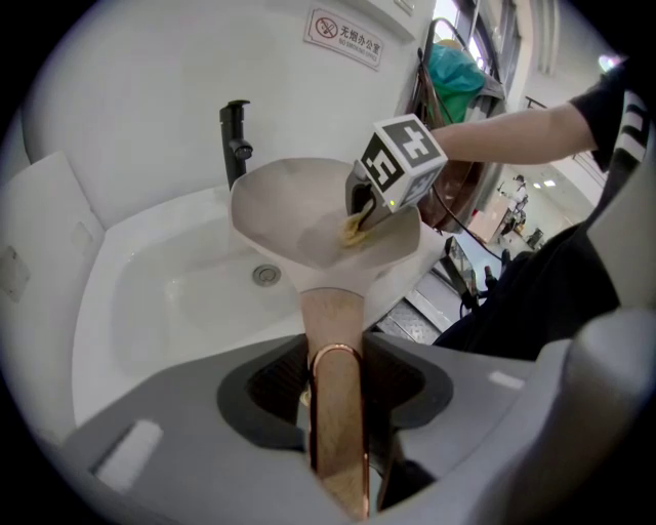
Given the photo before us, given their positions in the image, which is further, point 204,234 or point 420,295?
point 420,295

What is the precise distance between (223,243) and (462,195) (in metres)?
0.658

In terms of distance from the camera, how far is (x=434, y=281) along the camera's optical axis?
3.254ft

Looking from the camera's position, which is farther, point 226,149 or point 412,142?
point 226,149

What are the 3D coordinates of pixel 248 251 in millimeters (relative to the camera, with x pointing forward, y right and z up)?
(338, -189, 23)

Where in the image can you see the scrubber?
(351, 227)

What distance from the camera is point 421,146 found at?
4.69 inches

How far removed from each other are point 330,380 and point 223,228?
32.1cm

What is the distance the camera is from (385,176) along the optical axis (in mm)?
149

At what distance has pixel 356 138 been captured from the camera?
43.9cm

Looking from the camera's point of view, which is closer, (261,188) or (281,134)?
(261,188)

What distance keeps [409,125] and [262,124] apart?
35.0cm

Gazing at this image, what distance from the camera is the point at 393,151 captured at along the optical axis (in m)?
0.120

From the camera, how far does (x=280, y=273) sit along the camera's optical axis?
33.0 cm

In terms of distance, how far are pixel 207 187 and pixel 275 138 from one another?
0.210 metres

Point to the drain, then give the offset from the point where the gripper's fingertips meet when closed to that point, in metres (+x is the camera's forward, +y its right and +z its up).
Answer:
[268, 274], offset (0.212, -0.141, 0.026)

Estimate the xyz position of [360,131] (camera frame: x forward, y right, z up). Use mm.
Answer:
(425, 104, 437)

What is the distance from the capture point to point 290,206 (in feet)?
1.004

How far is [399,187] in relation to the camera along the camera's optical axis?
0.142 meters
